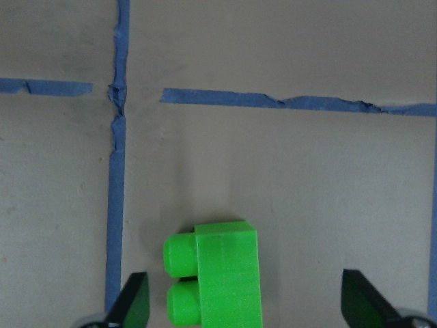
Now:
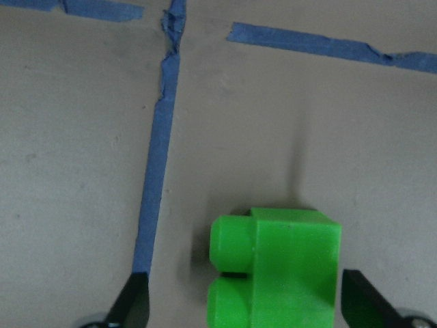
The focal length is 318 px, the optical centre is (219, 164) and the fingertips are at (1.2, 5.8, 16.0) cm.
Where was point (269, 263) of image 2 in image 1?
[208, 265]
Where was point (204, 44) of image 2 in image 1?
[143, 107]
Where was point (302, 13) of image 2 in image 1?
[215, 76]
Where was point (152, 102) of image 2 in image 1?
[107, 154]
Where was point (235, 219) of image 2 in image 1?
[180, 237]
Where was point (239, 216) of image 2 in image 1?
[183, 234]
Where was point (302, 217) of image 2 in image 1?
[227, 228]
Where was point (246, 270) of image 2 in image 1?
[193, 273]
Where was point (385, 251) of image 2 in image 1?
[299, 243]
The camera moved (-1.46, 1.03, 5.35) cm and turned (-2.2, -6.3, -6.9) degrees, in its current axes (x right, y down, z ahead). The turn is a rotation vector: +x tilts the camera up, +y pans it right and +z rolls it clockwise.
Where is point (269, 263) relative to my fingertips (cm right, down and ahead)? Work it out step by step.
Match in image 1: (208, 265)
Lens distortion: small
Corrected for the turn = (208, 265) rotated by (2.2, 6.3, 6.9) degrees = (232, 252)
Parallax in x = 232 - 269 = -37 px
Pixels from centre = 232 - 219 = 13 px
Depth = (focal length · move right - pixels from centre · move ahead) / parallax = (318 · (-1.46) - 13 · 5.35) / (-37) = (-464.28 - 69.55) / (-37) = -533.83 / (-37) = 14.4 cm
Right of the camera = (x - centre x) · depth / focal length = (269 - 219) · 14.4 / 318 = 2.3 cm
Down from the camera = (y - centre y) · depth / focal length = (263 - 164) · 14.4 / 318 = 4.5 cm
Offset = (right, down, depth) - fingertips = (2.3, 4.5, 14.4) - (1.2, 5.8, 16.0) = (1.1, -1.3, -1.6) cm
If I closed now, would that point be between the fingertips? maybe
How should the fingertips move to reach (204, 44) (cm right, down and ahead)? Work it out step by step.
Match in image 1: (143, 107)
Lens distortion: small
Corrected for the turn = (143, 107) rotated by (2.2, 6.3, 6.9) degrees = (187, 89)
Parallax in y = 89 - 44 = 45 px
Pixels from centre = 89 - 164 = -75 px
Depth = (focal length · move down - pixels from centre · move ahead) / parallax = (318 · 1.03 - (-75) · 5.35) / 45 = (327.54 - (-401.25)) / 45 = 728.79 / 45 = 16.2 cm
Right of the camera = (x - centre x) · depth / focal length = (204 - 219) · 16.2 / 318 = -0.8 cm
Down from the camera = (y - centre y) · depth / focal length = (44 - 164) · 16.2 / 318 = -6.1 cm
Offset = (right, down, depth) - fingertips = (-0.8, -6.1, 16.2) - (1.2, 5.8, 16.0) = (-2.0, -11.9, 0.2) cm
If I closed now, would that point be between the fingertips? no
